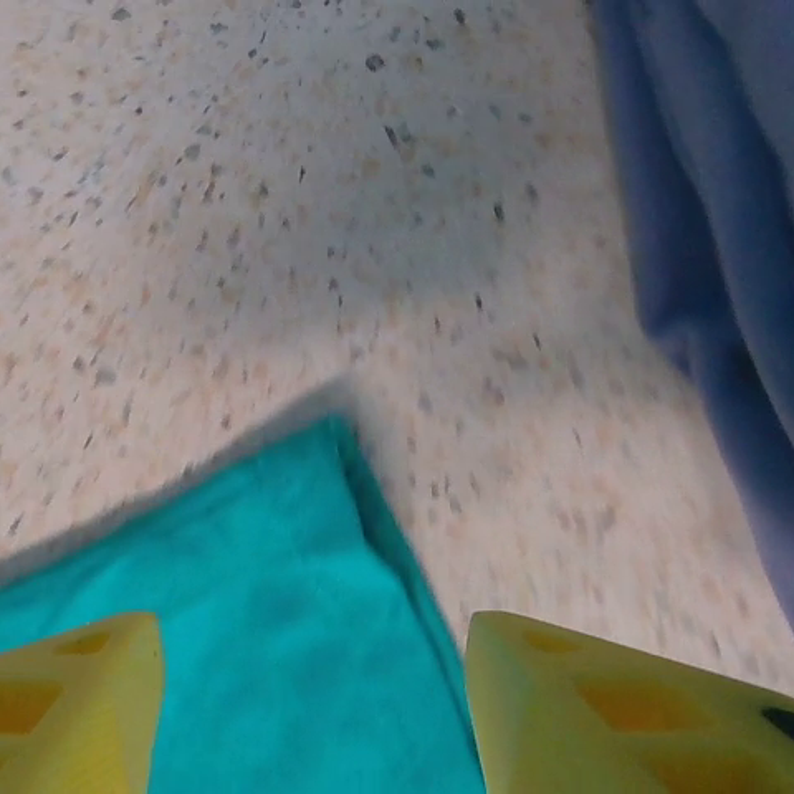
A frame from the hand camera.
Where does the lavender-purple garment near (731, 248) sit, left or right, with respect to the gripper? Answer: right
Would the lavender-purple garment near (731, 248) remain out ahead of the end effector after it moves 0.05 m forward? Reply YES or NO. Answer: NO
